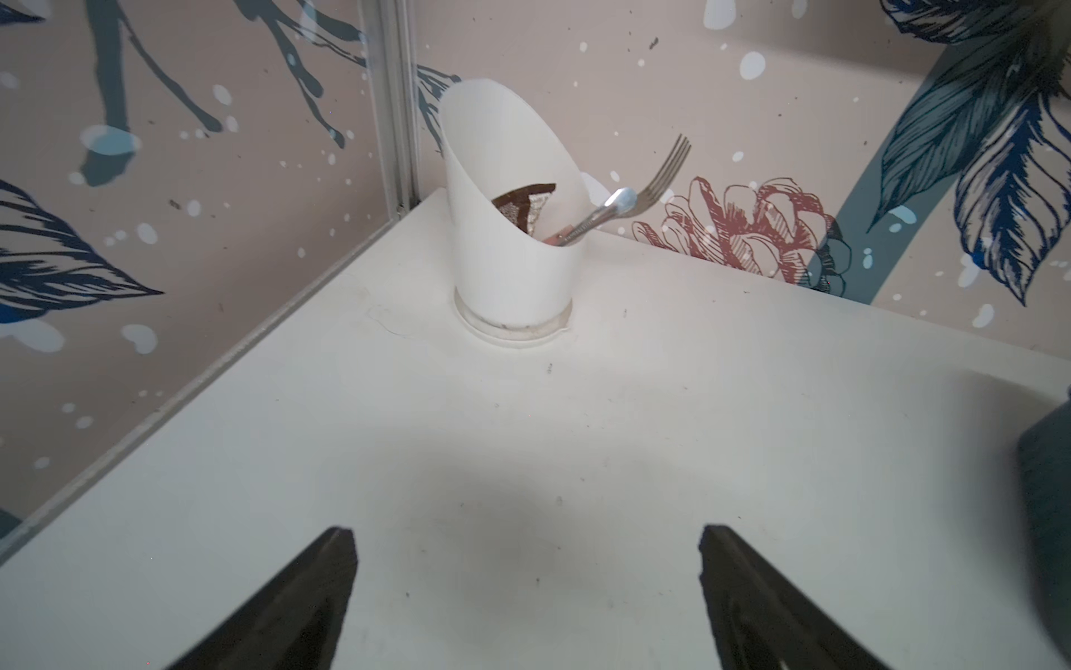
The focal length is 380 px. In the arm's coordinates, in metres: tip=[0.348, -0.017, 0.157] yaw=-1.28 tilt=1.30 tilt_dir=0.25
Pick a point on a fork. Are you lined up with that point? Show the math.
Fork: pixel (626, 203)
Going straight down, the gripper lands at: (494, 656)
Gap right in the picture ≈ 0.078 m
Gap up in the picture ≈ 0.237 m
Picture right, in the arm's axes = (cos(yaw), sin(yaw)) = (cos(-1.28), sin(-1.28)) = (0.287, -0.958)
Picture up, in the arm's axes = (-sin(yaw), cos(yaw)) = (0.958, 0.287)
Move = gap right * picture right + gap up * picture up = 0.078 * (0.287, -0.958) + 0.237 * (0.958, 0.287) = (0.249, -0.007) m
Target = tip + move = (0.348, -0.017) + (0.249, -0.007) = (0.597, -0.024) m
Distance to move = sqrt(0.249^2 + (-0.007)^2) = 0.249 m
Lined up (within 0.02 m)? 0.249 >= 0.02, so no
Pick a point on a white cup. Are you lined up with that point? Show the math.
White cup: pixel (515, 275)
Going straight down, the gripper lands at: (494, 656)
Gap right in the picture ≈ -0.002 m
Gap up in the picture ≈ 0.201 m
Picture right, in the arm's axes = (cos(yaw), sin(yaw)) = (cos(-1.28), sin(-1.28)) = (0.287, -0.958)
Picture up, in the arm's axes = (-sin(yaw), cos(yaw)) = (0.958, 0.287)
Move = gap right * picture right + gap up * picture up = -0.002 * (0.287, -0.958) + 0.201 * (0.958, 0.287) = (0.192, 0.060) m
Target = tip + move = (0.348, -0.017) + (0.192, 0.060) = (0.540, 0.043) m
Distance to move = sqrt(0.192^2 + 0.060^2) = 0.201 m
Lined up (within 0.02 m)? 0.201 >= 0.02, so no
